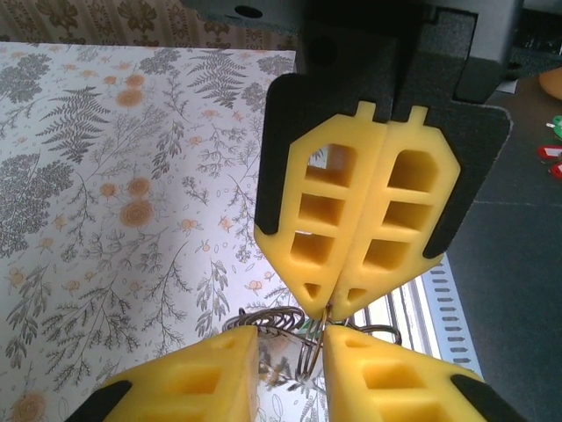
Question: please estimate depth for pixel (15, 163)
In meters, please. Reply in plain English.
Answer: Around 0.458 m.

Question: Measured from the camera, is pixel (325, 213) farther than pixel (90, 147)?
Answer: No.

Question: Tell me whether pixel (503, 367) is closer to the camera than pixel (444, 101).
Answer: No.

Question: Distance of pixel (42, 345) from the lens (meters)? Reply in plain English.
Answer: 0.345 m from the camera.

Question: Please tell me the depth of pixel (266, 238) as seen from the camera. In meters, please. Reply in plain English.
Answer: Pixel (266, 238) sits about 0.088 m away.

